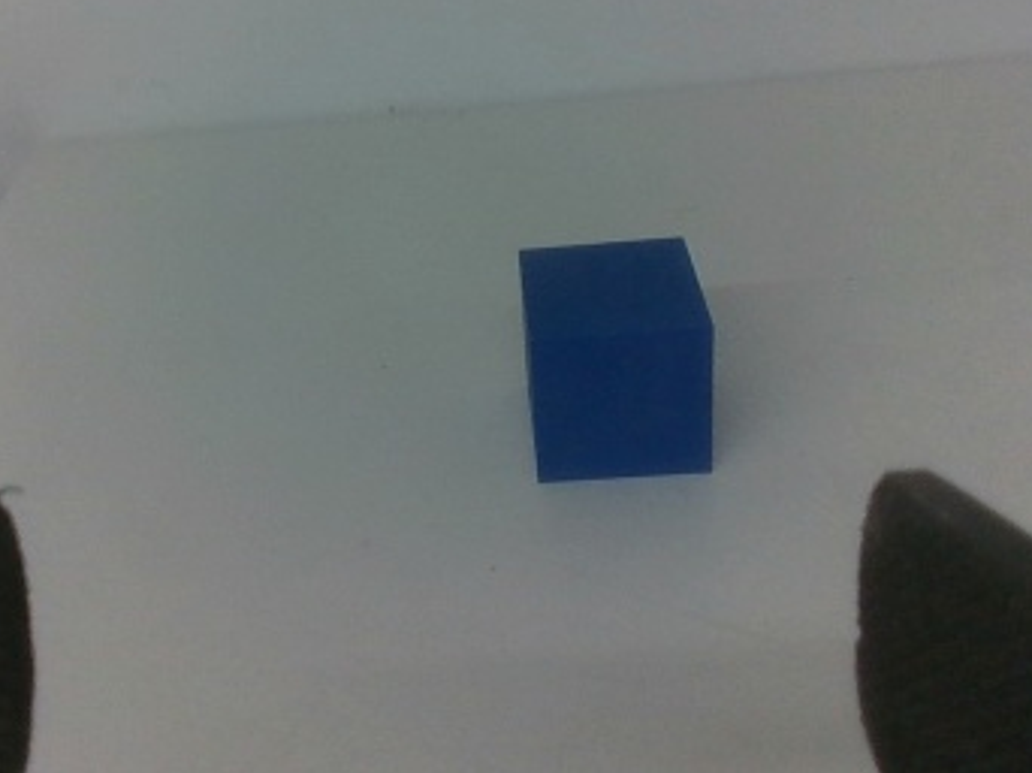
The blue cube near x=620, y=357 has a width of five centimetres.
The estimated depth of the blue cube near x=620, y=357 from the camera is thirty-seven centimetres.
